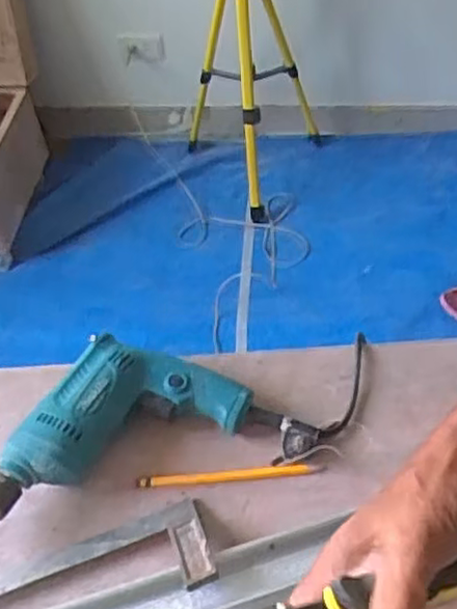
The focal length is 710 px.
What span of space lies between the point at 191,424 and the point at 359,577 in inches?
12.49

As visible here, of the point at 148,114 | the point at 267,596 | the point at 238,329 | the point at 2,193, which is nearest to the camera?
the point at 267,596

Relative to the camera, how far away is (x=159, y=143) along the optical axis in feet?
6.82

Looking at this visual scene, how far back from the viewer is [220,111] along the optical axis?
78.47 inches

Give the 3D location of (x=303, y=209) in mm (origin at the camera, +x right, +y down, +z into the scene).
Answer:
(197, -249, 1831)

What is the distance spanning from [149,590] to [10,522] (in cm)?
14.5

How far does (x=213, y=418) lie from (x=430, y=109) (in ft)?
4.97

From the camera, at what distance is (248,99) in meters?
1.87

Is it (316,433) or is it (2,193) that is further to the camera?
(2,193)

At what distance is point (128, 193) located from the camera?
1930 mm

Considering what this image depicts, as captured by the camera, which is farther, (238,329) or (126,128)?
(126,128)

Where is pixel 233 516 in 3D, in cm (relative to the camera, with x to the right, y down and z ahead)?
(0.5, 18.8, 64.5)

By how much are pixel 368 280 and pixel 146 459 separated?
109.3cm

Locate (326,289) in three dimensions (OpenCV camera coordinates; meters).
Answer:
(0.233, -0.036, 1.674)

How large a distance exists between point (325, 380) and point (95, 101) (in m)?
1.53

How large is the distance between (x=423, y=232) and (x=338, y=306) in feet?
1.00

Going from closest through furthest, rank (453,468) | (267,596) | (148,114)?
(453,468) < (267,596) < (148,114)

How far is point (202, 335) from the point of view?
5.474ft

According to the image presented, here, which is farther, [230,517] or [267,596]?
[230,517]

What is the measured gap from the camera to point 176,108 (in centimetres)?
204.3

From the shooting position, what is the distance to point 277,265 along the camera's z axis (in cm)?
174.5

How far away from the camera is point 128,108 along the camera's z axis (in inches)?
78.53

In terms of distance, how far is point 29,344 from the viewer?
66.49 inches
